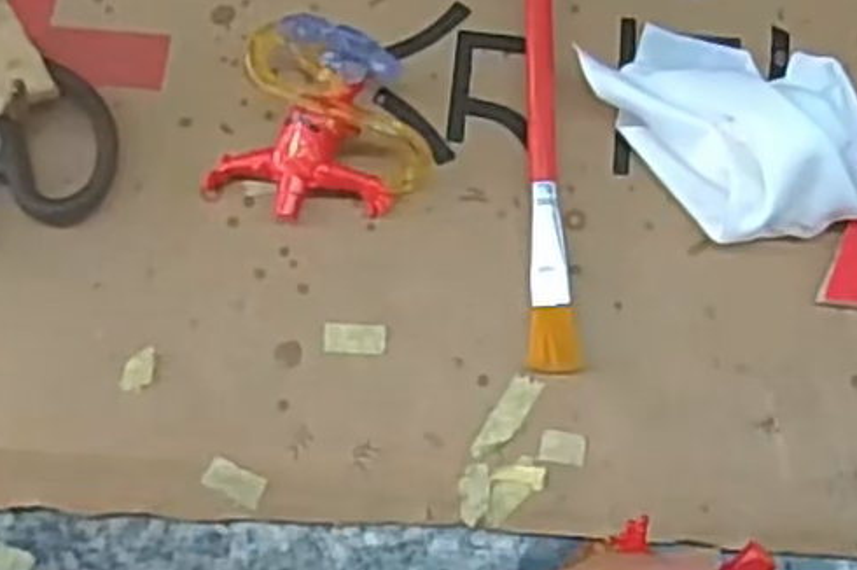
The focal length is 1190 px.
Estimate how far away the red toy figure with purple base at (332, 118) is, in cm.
31.4
